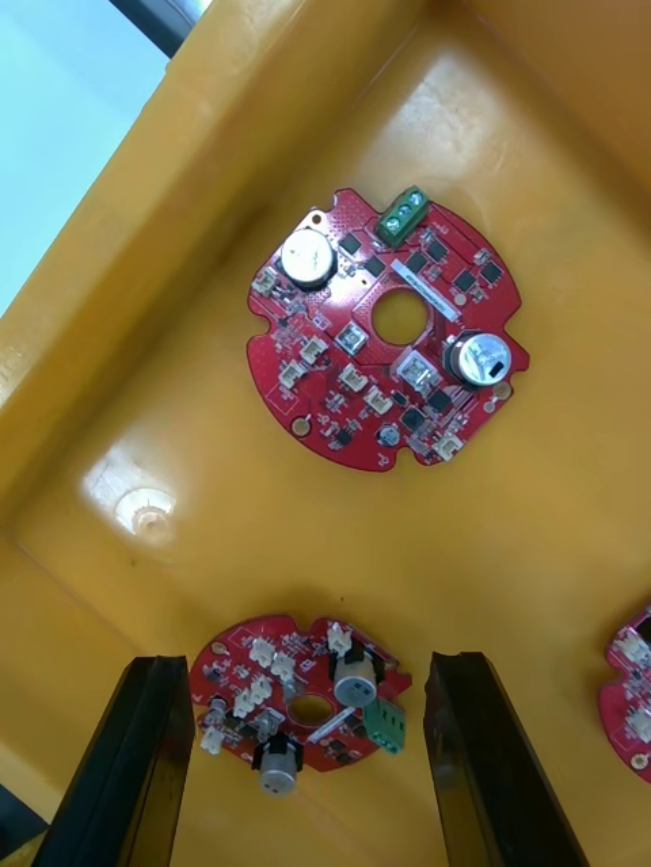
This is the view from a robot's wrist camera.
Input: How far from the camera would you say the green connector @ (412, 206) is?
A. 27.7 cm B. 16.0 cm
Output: B
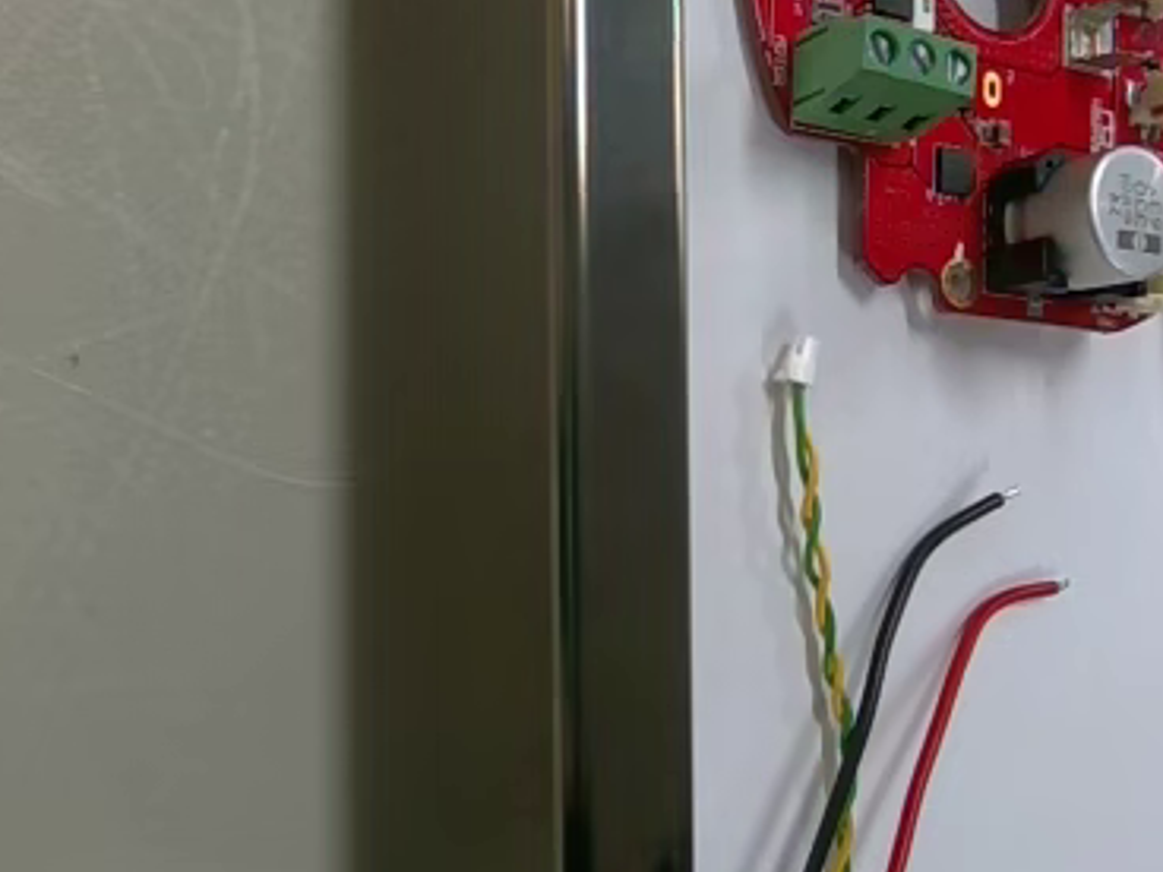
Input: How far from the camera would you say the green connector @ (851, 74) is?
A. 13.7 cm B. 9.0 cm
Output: A
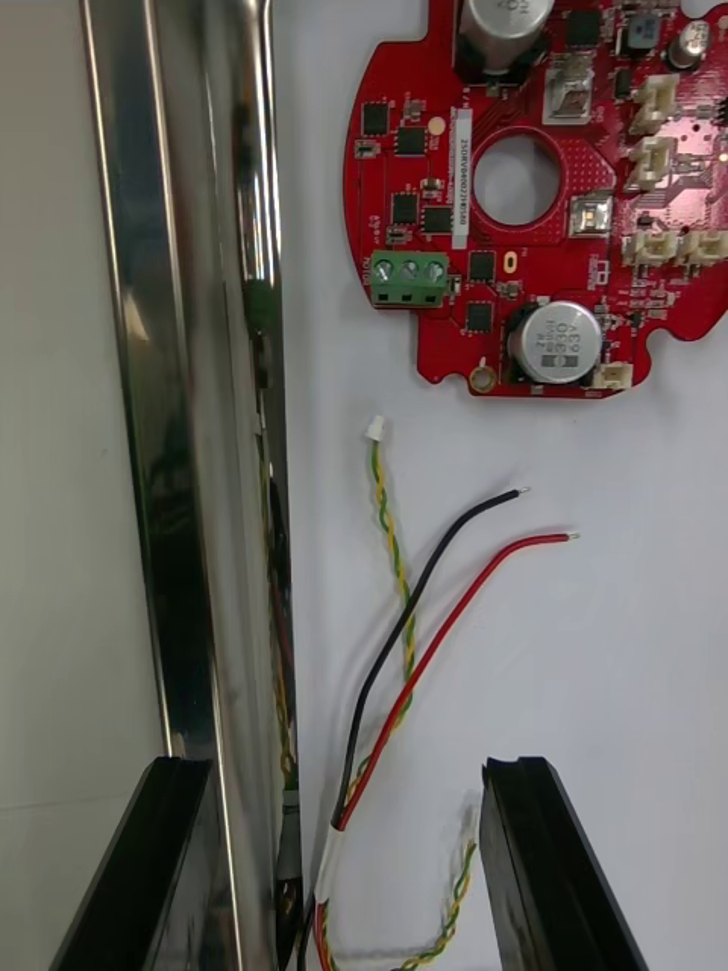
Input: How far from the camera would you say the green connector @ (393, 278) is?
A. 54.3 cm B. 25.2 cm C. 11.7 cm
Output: C
